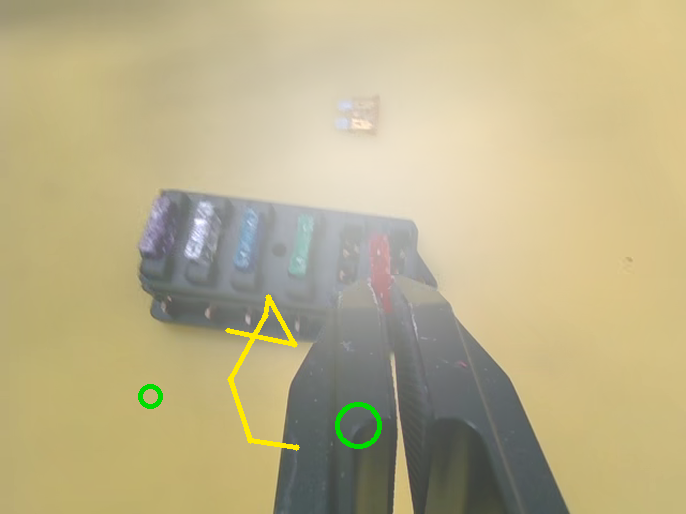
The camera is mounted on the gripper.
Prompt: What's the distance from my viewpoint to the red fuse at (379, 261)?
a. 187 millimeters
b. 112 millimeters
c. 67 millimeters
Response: b.

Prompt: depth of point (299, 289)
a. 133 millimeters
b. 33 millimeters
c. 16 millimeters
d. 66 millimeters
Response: a.

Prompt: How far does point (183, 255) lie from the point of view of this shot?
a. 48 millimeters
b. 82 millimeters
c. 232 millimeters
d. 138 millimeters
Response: d.

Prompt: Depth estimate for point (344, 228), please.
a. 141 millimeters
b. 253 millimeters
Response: a.

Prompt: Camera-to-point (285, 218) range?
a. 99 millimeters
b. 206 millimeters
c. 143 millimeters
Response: c.

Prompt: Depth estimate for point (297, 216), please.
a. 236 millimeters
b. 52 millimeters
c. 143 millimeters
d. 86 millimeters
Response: c.

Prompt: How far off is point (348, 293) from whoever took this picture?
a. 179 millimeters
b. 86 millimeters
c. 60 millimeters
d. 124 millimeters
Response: b.

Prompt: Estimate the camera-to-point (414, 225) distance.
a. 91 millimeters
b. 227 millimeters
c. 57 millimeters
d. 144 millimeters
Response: d.

